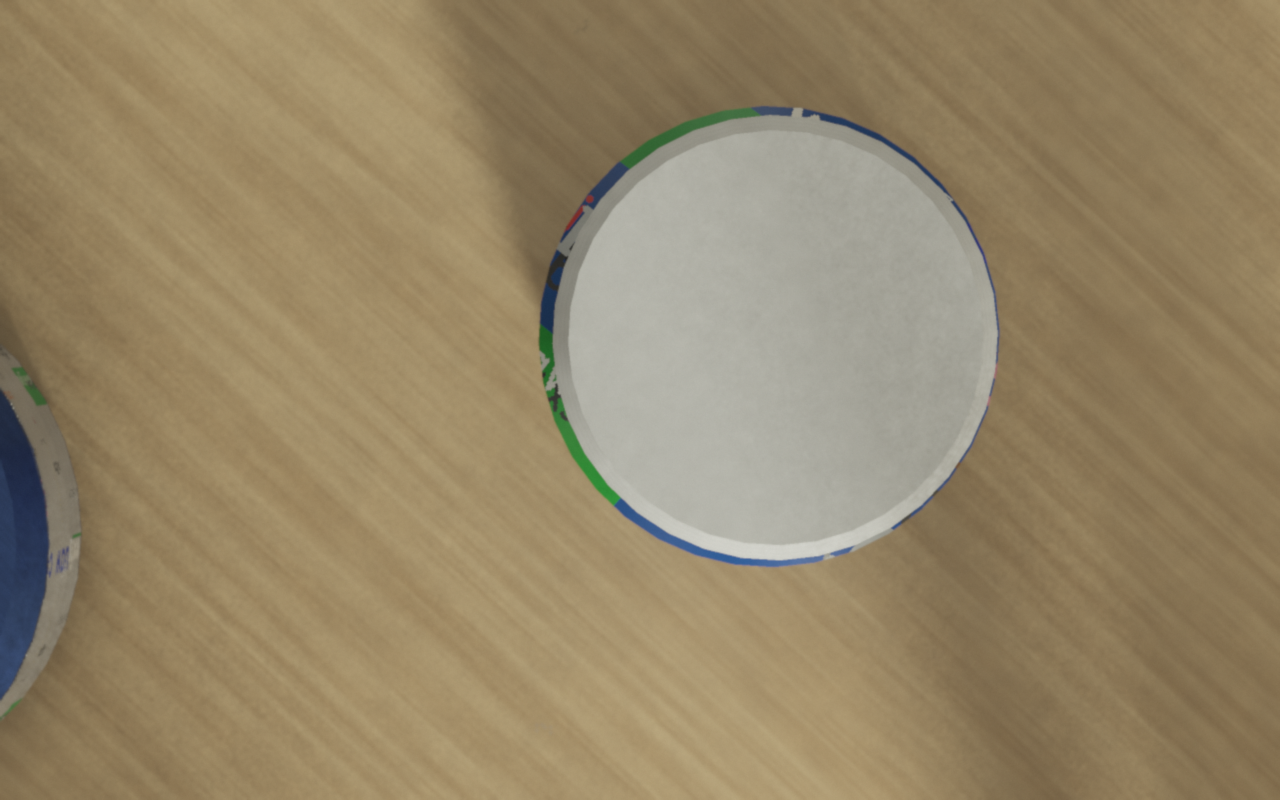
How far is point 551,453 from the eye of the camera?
484 millimetres

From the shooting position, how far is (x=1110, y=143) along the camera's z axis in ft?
1.58

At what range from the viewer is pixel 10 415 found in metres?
0.45

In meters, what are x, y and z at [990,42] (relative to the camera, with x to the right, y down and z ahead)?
(0.057, -0.058, 0.482)

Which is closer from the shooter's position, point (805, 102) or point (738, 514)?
point (738, 514)

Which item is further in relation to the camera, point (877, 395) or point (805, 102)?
point (805, 102)

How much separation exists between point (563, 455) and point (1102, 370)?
0.290ft

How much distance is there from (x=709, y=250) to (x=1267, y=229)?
5.74 inches

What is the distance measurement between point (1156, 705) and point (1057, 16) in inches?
4.45

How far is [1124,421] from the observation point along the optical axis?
48.4cm

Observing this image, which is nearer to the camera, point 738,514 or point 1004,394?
point 738,514

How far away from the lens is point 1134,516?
0.48 metres

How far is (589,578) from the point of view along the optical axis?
48.5 cm

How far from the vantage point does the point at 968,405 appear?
0.37 meters

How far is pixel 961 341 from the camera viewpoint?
37.2 cm

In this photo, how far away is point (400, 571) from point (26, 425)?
6.6 cm

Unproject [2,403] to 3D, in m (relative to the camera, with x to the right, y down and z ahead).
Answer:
(-0.097, 0.001, 0.452)

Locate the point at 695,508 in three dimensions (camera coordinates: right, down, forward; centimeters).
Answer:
(0.7, 1.4, 37.2)

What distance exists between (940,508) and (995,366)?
0.10 m

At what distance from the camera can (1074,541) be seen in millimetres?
485
